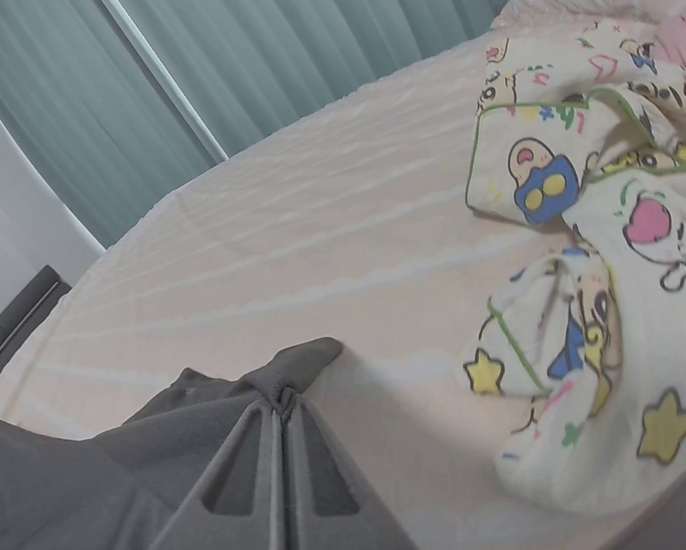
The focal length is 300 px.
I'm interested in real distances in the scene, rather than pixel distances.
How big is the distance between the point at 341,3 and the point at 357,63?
259 millimetres

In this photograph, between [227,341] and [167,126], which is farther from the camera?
[167,126]

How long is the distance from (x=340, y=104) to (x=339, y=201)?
2.066 ft

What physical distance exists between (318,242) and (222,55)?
1321 millimetres

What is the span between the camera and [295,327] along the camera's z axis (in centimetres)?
21.8

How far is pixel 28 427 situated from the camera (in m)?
0.259

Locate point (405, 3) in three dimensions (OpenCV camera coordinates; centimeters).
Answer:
(30.8, -104.2, 90.6)

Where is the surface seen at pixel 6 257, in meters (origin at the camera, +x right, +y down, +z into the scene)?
(-2.332, -0.060, 1.236)

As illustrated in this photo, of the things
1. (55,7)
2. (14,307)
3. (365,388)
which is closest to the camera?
(365,388)

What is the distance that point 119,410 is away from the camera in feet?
0.736

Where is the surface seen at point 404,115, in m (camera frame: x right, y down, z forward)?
(0.112, -0.261, 0.462)

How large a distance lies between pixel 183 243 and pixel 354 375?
47.3 centimetres

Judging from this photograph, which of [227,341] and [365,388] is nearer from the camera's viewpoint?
[365,388]

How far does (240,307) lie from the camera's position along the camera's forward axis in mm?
268

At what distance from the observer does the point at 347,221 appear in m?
0.297

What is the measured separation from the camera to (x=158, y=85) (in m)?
1.129

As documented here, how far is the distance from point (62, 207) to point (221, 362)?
8.433 ft

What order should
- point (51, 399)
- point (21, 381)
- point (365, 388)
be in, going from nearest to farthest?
point (365, 388) < point (51, 399) < point (21, 381)

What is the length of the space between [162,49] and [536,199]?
1640 millimetres

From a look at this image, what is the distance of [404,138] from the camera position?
38.8 cm

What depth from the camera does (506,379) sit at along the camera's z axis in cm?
10.9

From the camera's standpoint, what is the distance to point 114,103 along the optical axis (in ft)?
3.807
